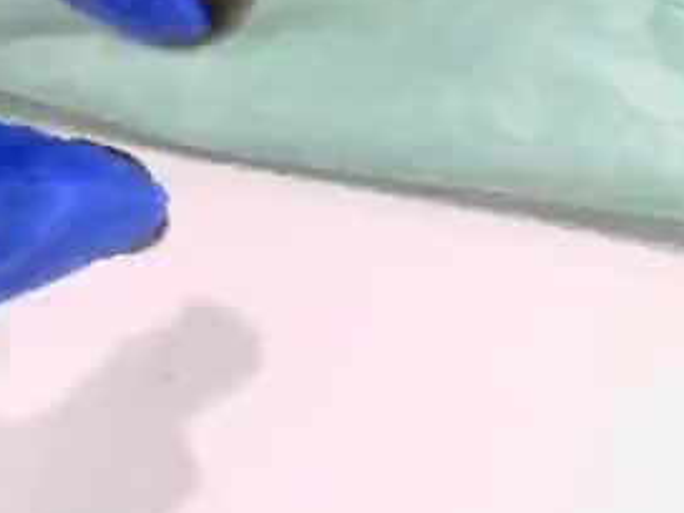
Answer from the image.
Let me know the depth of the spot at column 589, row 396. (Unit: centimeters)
18.0 cm
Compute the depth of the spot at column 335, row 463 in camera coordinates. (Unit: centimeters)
18.0 cm
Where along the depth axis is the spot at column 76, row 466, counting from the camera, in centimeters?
18.5 cm
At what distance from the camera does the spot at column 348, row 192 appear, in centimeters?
20.2 cm
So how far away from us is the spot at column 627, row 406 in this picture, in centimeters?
17.8 cm
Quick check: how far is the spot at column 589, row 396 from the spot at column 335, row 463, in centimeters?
4.3 cm
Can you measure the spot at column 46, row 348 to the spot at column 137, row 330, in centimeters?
1.7 cm
